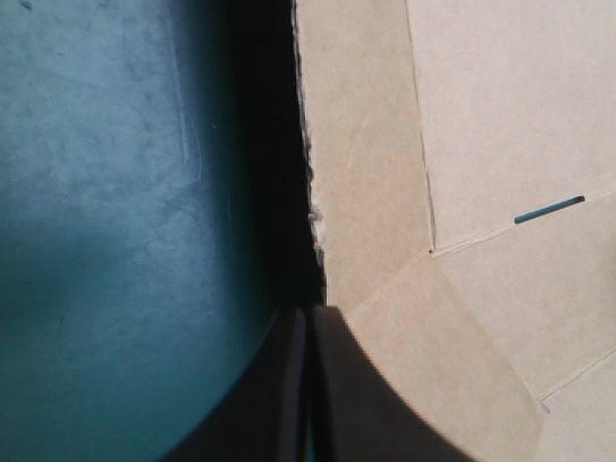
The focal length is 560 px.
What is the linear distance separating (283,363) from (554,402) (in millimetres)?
275

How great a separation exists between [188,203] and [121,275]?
0.034 m

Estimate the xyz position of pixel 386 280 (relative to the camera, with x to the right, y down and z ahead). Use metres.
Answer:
(0.031, 0.019, 0.221)

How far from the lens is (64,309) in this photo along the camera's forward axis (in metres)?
0.185

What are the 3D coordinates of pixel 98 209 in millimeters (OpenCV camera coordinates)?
(-70, -7, 188)

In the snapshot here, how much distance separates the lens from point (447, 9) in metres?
0.258

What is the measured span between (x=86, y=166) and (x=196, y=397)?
0.093 metres

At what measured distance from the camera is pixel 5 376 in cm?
17.7

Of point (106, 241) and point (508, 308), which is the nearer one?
point (106, 241)

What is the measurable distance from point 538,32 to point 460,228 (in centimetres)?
11.5

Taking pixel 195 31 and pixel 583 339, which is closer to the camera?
pixel 195 31

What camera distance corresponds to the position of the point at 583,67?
1.029ft

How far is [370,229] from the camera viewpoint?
209 millimetres

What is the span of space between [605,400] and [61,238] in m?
0.313

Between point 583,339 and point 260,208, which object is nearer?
point 260,208

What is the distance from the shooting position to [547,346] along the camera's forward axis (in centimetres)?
31.4

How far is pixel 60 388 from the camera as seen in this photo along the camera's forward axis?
18.6 centimetres

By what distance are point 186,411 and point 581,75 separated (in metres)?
0.270

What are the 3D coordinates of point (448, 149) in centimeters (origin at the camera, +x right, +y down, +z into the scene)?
(6.7, -3.9, 26.5)

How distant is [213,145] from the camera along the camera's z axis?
0.208 metres

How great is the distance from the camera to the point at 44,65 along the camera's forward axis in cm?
17.7
